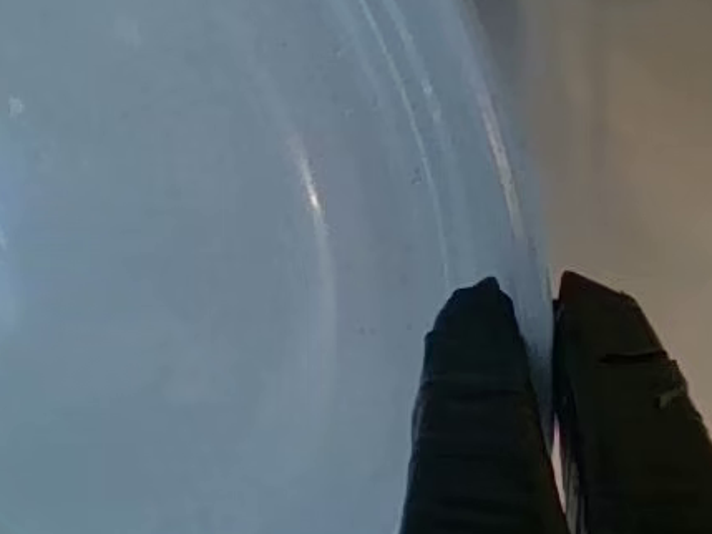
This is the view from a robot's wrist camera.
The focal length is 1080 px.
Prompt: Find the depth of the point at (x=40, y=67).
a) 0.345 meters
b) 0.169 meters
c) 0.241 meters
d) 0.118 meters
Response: b

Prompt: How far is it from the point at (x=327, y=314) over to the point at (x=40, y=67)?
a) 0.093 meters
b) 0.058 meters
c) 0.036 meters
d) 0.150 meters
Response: b

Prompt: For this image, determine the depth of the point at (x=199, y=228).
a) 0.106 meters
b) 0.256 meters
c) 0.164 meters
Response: c

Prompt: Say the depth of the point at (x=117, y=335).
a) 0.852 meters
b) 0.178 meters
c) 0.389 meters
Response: b

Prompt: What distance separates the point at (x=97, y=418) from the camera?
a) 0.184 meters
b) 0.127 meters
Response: a

